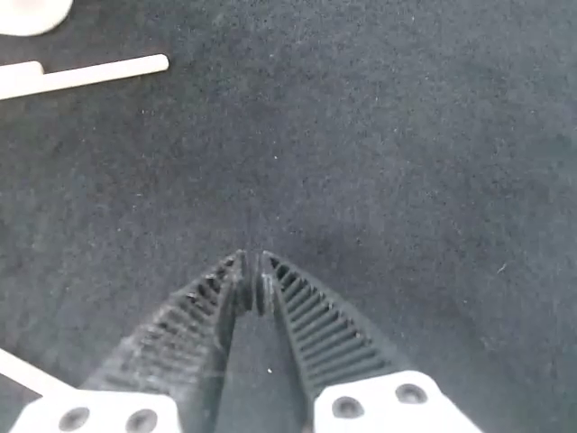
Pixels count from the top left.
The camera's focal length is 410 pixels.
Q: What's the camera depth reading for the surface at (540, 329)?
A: 16.7 cm
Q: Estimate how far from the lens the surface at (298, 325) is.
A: 10.0 cm
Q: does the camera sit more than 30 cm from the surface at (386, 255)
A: no
